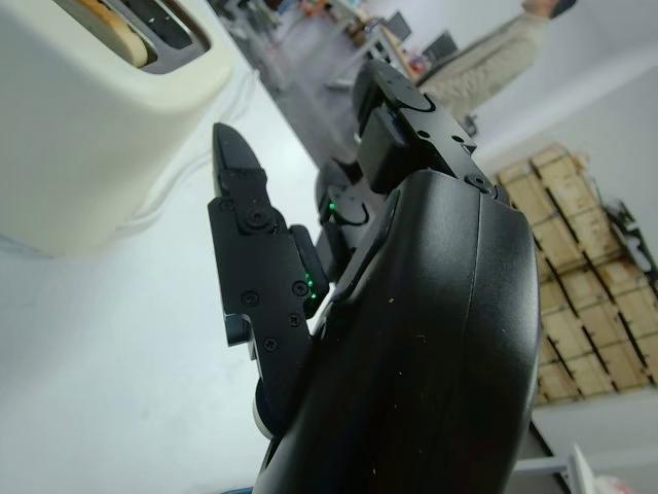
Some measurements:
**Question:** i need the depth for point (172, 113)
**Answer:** Point (172, 113) sits about 142 millimeters away.

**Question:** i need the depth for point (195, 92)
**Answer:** Point (195, 92) sits about 151 millimeters away.

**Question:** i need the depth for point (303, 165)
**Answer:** Point (303, 165) sits about 506 millimeters away.

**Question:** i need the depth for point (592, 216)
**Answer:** Point (592, 216) sits about 1986 millimeters away.

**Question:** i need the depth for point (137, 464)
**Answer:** Point (137, 464) sits about 190 millimeters away.

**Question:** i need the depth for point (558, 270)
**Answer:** Point (558, 270) sits about 2136 millimeters away.

